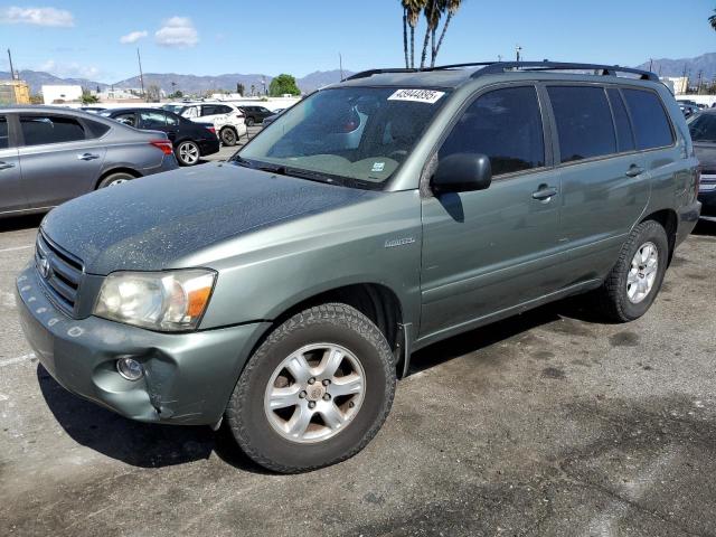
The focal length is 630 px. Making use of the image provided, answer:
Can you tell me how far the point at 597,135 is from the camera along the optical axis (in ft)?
13.4

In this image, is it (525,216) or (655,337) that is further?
(655,337)

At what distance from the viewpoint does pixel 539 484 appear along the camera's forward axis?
2.81 m

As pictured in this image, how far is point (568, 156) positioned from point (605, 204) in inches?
18.6

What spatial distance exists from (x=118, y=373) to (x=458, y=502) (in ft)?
4.92

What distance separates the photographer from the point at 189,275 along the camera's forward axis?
7.93ft

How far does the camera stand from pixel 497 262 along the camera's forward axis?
345 centimetres

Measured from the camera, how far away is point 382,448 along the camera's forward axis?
3100 mm

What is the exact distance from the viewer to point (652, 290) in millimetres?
4930

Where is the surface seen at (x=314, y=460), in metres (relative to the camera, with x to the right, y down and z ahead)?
(-0.19, 0.87, 2.86)

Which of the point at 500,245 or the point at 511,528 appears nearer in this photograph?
the point at 511,528

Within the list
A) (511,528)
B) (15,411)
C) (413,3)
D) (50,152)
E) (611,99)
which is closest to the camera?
(511,528)

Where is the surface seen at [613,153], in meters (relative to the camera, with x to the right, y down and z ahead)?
(1.69, -0.76, 4.16)

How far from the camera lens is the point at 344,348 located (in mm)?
2836

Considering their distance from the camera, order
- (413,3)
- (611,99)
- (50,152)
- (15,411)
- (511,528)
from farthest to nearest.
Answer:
(413,3)
(50,152)
(611,99)
(15,411)
(511,528)

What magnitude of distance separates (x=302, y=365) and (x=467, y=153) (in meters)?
1.28

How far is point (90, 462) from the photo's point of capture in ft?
9.71

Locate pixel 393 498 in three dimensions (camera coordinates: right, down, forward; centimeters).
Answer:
(15, 99, 271)

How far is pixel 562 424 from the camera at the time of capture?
3.34m

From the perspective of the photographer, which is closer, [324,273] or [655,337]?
[324,273]

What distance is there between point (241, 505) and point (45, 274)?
1422 mm

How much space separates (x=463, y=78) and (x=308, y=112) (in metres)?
1.07

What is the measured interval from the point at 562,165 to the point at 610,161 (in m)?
0.54
